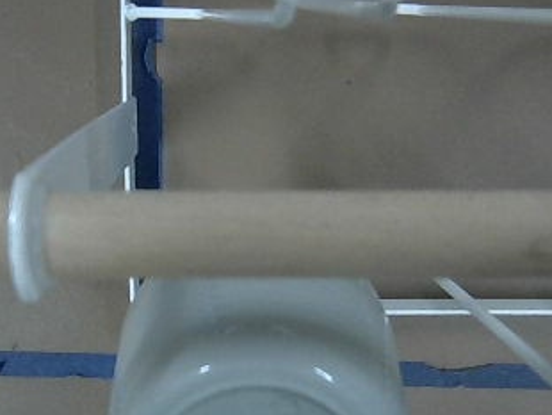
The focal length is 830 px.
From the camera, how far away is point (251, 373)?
140 mm

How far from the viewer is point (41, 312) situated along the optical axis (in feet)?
0.974

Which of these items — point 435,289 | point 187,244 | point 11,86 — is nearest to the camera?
point 187,244

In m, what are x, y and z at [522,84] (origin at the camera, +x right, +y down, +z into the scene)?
(0.084, -0.042, 0.291)

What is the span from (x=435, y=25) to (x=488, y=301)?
10.0 centimetres

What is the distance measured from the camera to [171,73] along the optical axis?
282mm

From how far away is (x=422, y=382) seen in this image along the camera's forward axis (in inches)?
12.19

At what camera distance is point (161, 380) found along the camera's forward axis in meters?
0.143

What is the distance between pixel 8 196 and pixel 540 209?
77 millimetres

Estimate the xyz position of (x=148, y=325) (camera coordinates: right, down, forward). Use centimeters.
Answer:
(-2.6, 2.4, 16.7)

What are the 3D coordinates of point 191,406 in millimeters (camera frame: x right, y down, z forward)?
(-14, 34, 140)

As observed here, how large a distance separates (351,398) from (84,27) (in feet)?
0.598

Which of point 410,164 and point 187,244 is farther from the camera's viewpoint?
point 410,164

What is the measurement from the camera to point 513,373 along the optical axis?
31.1 centimetres

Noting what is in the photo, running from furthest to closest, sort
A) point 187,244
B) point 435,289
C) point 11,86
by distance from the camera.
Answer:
point 435,289, point 11,86, point 187,244

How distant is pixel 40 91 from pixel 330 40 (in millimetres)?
101

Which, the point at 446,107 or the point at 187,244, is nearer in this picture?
the point at 187,244

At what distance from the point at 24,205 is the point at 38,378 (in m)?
0.204

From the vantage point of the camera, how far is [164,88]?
283mm

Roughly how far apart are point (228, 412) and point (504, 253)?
0.053 metres

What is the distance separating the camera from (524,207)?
0.121 meters

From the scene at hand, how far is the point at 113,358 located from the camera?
0.302 meters

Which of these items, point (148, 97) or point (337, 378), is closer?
point (337, 378)
